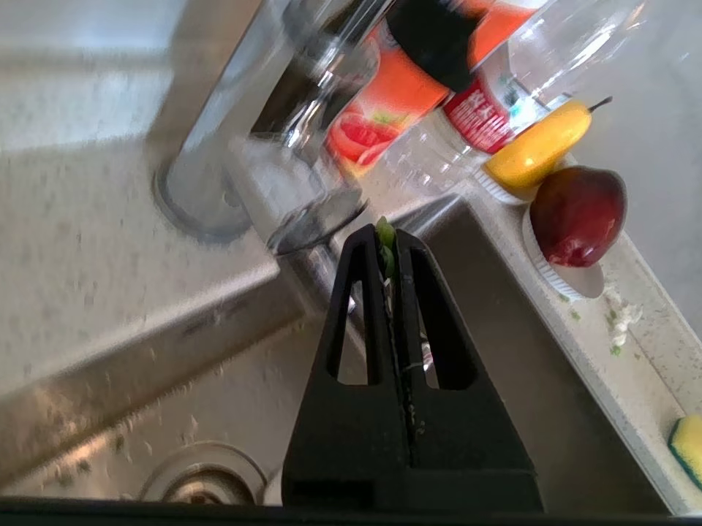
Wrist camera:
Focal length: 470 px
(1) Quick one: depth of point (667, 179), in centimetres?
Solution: about 42.9 centimetres
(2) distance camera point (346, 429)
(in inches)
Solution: about 2.9 inches
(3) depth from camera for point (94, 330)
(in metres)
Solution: about 0.188 metres
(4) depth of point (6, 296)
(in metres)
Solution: about 0.173 metres
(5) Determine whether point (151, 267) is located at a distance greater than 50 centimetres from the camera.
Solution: no
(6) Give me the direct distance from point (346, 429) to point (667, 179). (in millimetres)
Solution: about 468 millimetres
